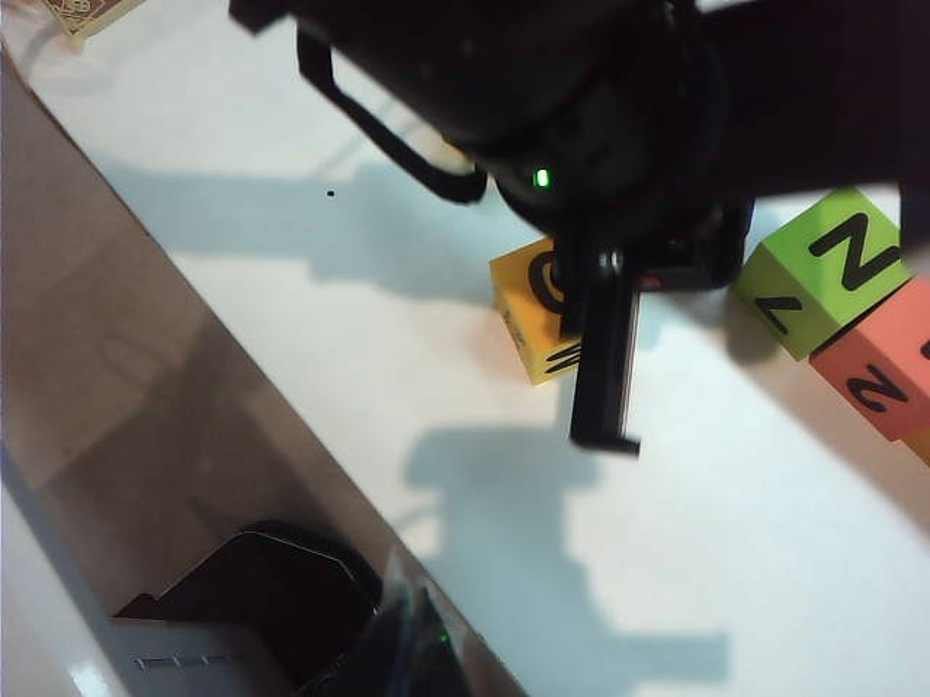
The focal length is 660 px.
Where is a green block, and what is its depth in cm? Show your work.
Location: (829, 265)
Edge pixels: (789, 223), (858, 316)
Size in the image = sqrt((858 - 789)**2 + (316 - 223)**2) = 116 px
Real size ~ 4.9 cm
Distance from the camera = focal length * real size / size in the image = 660 * 4.9 / 116 = 27.9 cm
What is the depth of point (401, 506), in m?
0.32
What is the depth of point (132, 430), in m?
1.17
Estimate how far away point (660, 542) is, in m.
0.30
